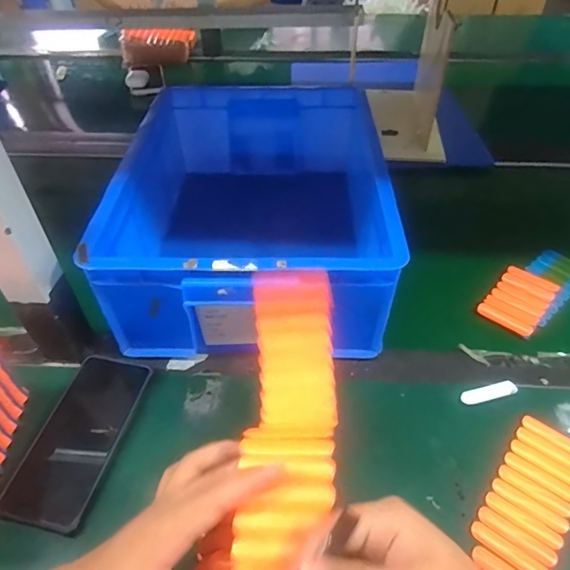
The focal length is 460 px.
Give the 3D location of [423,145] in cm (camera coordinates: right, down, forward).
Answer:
(24.3, -24.5, 81.2)

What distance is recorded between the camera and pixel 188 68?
121.9 cm

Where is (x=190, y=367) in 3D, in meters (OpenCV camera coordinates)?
(-0.104, 0.090, 0.510)

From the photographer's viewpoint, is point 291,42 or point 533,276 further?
point 291,42

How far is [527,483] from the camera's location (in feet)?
1.368

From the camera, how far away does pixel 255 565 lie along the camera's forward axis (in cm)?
28.0

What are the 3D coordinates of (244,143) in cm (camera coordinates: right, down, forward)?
(-6.6, -22.9, 75.1)

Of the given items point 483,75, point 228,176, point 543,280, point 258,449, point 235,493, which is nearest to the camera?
point 235,493

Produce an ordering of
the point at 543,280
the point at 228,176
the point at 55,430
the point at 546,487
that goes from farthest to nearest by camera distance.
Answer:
the point at 228,176
the point at 543,280
the point at 55,430
the point at 546,487

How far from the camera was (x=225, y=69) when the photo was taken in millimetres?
1243

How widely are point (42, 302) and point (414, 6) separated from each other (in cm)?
150.0

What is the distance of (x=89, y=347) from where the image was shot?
50.7cm

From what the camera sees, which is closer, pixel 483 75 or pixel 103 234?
pixel 103 234

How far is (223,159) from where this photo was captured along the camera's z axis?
76.2cm

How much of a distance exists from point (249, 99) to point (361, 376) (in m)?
0.465

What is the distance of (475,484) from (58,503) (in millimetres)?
432

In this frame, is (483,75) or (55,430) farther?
(483,75)

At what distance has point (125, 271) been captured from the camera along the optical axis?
0.428 metres

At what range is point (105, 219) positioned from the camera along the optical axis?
1.500 feet

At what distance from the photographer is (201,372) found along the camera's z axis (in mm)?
507

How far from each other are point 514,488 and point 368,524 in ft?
0.709

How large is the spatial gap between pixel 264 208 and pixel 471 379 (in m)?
0.449

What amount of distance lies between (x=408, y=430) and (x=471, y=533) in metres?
0.099
